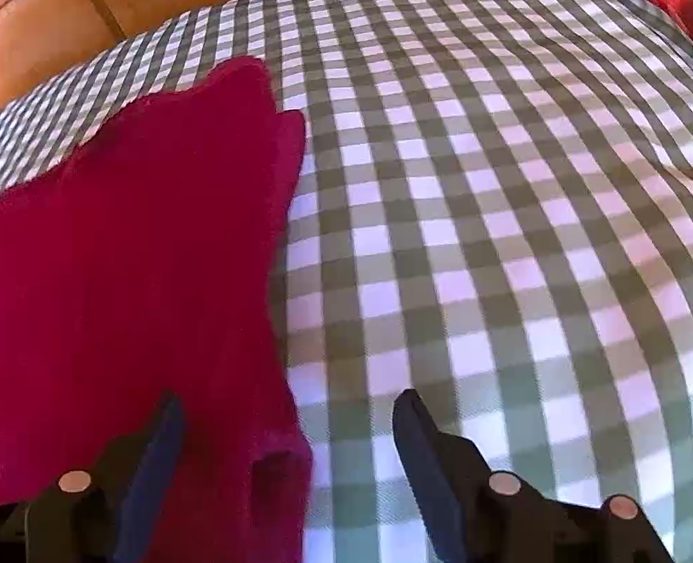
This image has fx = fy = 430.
> From where this photo was taken, how far away is the spot at (x=411, y=115)?
A: 0.087 m
B: 0.142 m
C: 0.231 m
C: 0.231 m
> Quick check: how far is the spot at (x=293, y=492) from the spot at (x=411, y=115)?
A: 0.334 m
B: 0.201 m
B: 0.201 m
> 0.22 m: is the spot at (x=388, y=443) farther than that from the camera?
A: Yes
B: No
B: No
